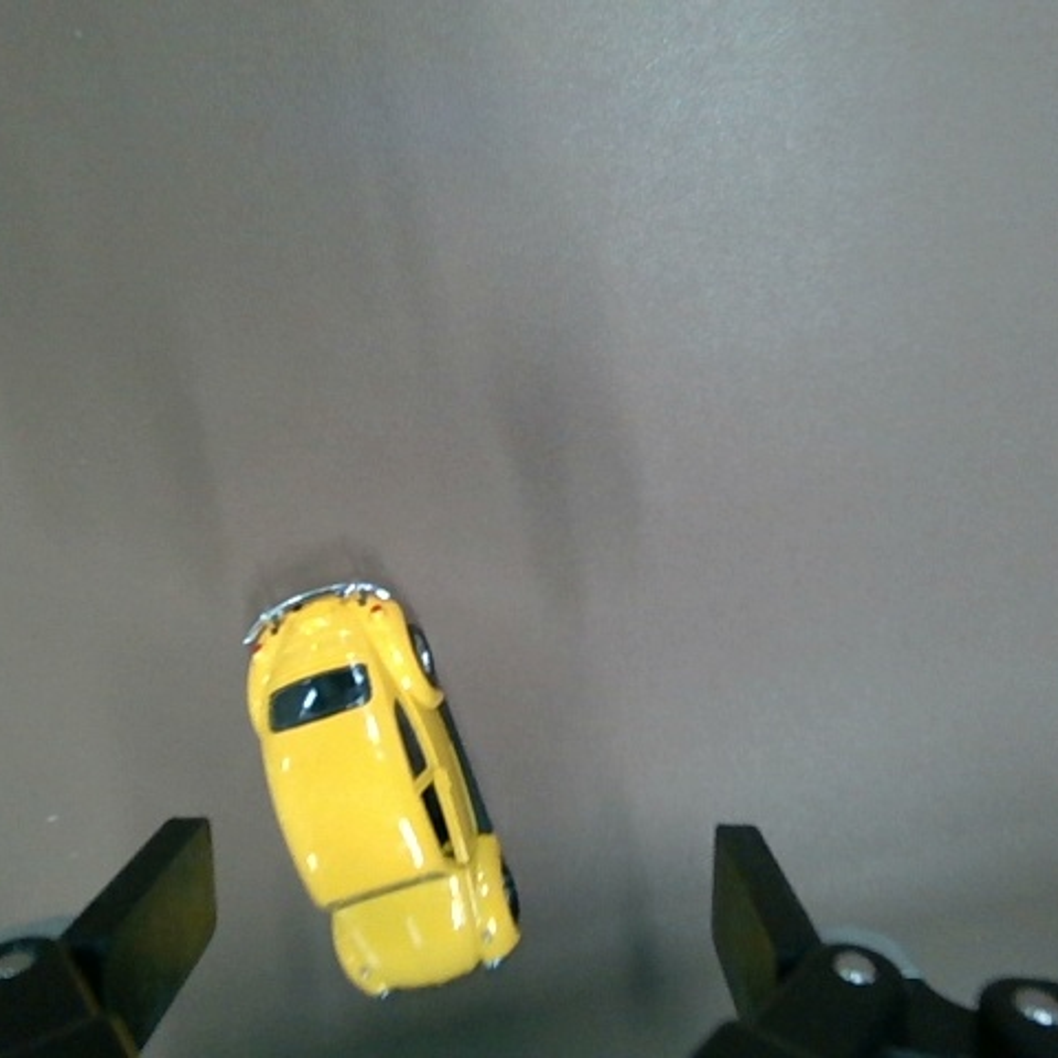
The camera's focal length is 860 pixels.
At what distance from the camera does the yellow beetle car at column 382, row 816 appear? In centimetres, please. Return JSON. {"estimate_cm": 20.2}
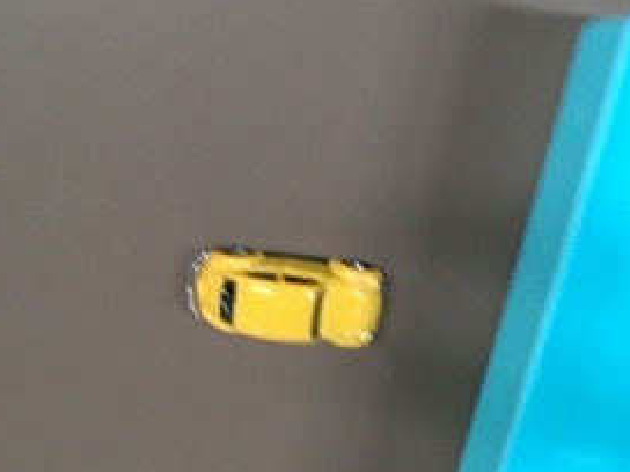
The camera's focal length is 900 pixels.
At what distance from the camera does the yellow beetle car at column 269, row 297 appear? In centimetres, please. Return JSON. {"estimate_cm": 49.0}
